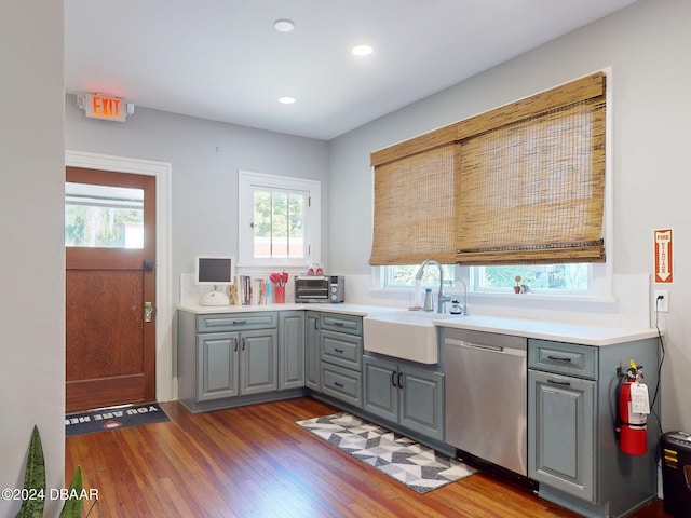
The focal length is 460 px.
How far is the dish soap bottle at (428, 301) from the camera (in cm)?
368.0
